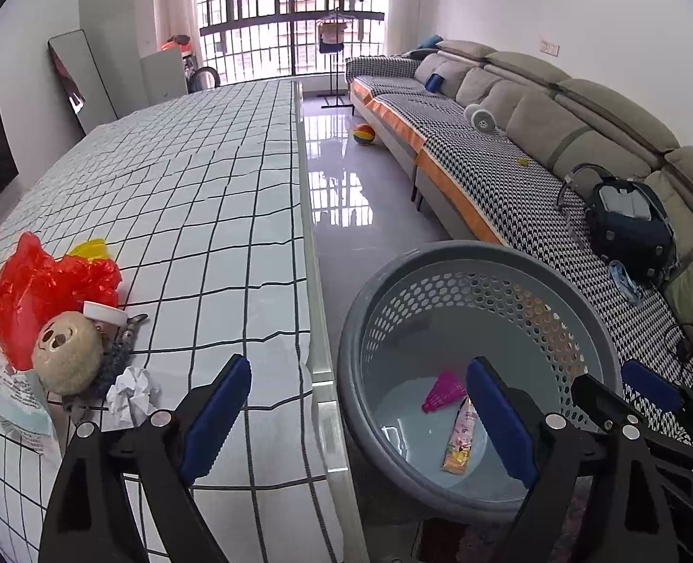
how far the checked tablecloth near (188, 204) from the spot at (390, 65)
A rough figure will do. 270 centimetres.
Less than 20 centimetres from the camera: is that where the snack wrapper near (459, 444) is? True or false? False.
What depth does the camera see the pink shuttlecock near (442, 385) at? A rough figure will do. 43 centimetres.
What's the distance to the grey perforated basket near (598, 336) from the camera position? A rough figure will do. 22 centimetres.
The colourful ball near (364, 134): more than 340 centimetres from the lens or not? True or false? False.
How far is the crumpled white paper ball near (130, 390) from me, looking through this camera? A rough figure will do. 14 centimetres.
